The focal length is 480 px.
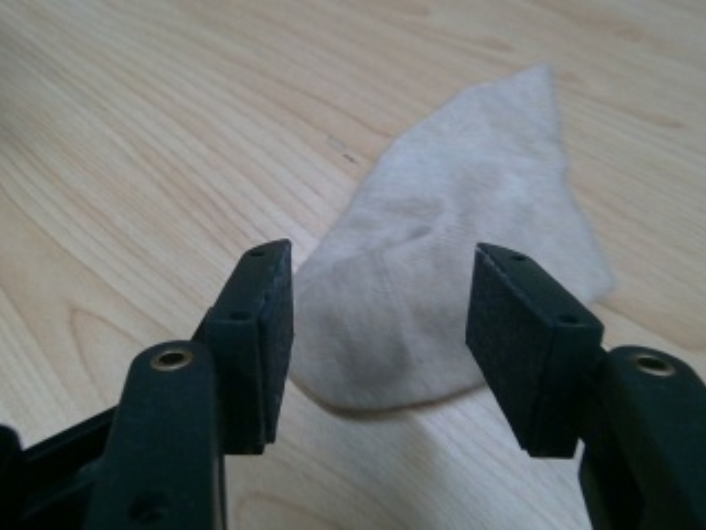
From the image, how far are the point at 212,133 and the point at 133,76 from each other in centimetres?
5.6

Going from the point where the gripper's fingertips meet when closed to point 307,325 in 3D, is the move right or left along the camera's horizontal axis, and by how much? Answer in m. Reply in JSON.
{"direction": "left", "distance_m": 0.019}

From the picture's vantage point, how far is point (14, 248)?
0.153 metres

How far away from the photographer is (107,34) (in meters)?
0.229

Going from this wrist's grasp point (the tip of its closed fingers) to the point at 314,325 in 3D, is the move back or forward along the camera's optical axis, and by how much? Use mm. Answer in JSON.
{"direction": "forward", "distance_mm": 18}

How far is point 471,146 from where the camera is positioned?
16.1 centimetres

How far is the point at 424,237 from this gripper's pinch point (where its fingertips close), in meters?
0.030

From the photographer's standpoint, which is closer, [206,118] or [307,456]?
[307,456]

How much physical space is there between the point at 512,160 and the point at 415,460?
0.326ft

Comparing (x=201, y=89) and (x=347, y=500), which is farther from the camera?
(x=201, y=89)

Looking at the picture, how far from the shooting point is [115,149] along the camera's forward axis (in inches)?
7.18

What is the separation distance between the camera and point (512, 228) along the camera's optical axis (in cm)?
14.4

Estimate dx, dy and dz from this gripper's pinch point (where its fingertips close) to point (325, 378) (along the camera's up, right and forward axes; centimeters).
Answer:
(-2.4, -1.4, 1.5)

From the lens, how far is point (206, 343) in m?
0.072

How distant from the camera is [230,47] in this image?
0.226 metres

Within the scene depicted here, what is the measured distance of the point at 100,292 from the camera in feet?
0.475

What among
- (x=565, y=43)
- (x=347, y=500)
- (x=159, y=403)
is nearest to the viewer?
(x=159, y=403)

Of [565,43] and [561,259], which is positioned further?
[565,43]

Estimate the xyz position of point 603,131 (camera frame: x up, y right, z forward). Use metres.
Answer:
(0.056, 0.105, 0.203)

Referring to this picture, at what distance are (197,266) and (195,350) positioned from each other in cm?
8.7

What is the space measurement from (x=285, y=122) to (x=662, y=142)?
157mm

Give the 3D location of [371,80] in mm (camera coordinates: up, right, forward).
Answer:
(83, 8, 216)

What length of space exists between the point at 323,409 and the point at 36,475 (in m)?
0.075

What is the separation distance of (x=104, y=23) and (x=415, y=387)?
233mm

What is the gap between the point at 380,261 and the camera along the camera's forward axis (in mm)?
132

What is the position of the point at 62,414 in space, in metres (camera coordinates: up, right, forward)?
(-0.039, -0.076, 0.123)

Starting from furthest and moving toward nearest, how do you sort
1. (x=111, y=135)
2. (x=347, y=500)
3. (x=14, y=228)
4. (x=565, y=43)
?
1. (x=565, y=43)
2. (x=111, y=135)
3. (x=14, y=228)
4. (x=347, y=500)
